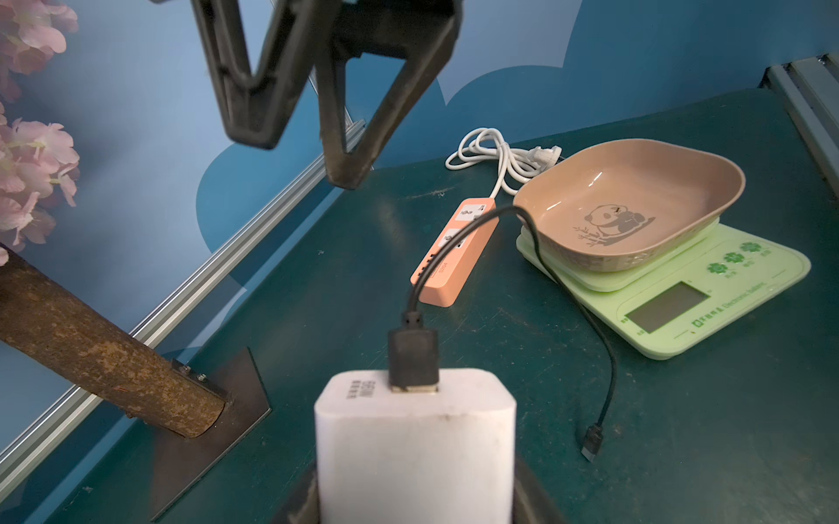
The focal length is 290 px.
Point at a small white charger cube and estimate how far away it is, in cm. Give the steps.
Position in the image: (415, 453)
Opposite edges: (316, 446), (514, 446)
Apparent size = 514 - 316 = 198 px
Actual size ≈ 4.4 cm
Depth = focal length * actual size / apparent size = 290 * 4.4 / 198 = 6.4 cm
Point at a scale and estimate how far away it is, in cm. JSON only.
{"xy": [671, 301], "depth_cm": 22.2}
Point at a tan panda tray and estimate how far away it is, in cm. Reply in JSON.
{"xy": [633, 195], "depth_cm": 27.8}
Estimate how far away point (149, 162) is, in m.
0.42
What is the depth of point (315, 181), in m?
0.59
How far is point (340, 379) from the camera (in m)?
0.08
